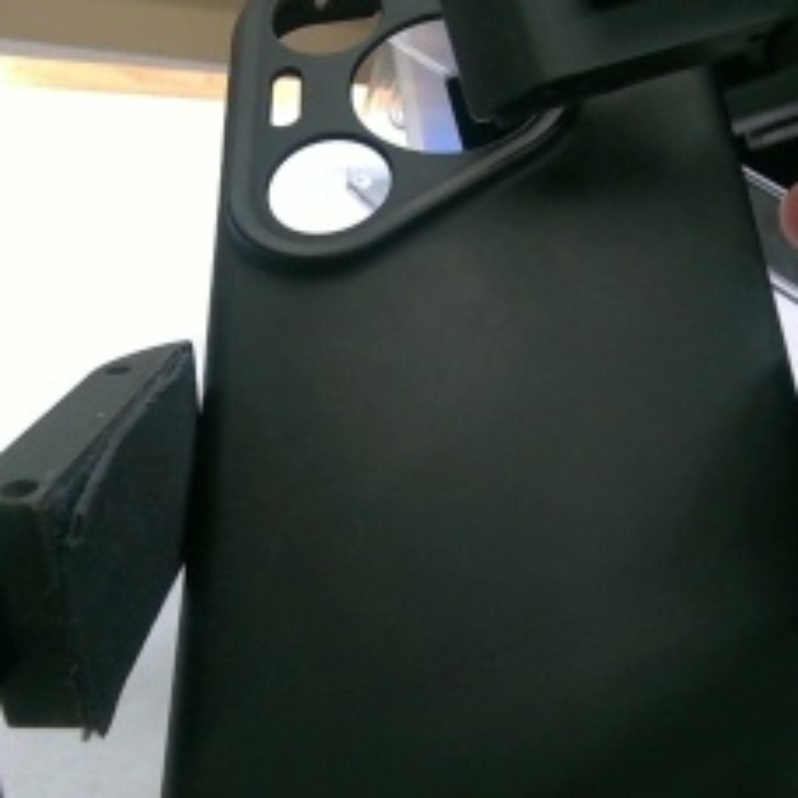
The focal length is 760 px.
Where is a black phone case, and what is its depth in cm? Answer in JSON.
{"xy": [516, 607], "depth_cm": 8.3}
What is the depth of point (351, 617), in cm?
8.4
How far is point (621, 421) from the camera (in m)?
0.089
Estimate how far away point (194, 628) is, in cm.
8.6
